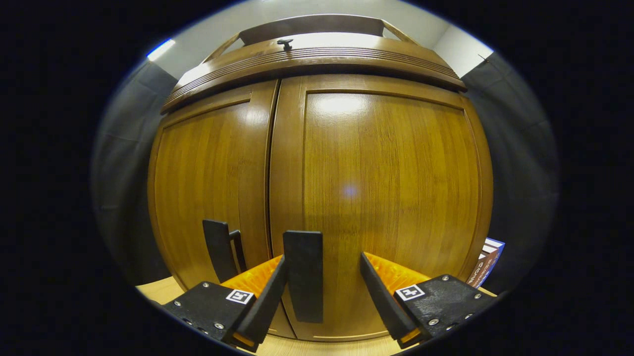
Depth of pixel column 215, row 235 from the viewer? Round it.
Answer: It's roughly 11 centimeters from the lens.
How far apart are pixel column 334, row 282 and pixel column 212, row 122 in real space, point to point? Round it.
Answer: They're about 27 centimeters apart.
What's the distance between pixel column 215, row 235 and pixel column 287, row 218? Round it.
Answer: Looks like 7 centimeters.
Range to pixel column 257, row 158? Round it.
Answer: It's about 16 centimeters away.
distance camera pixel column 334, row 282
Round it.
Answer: Close to 14 centimeters.
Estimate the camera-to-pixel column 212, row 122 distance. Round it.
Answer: That's 17 centimeters.
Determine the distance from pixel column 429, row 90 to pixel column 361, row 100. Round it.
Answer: They're about 11 centimeters apart.
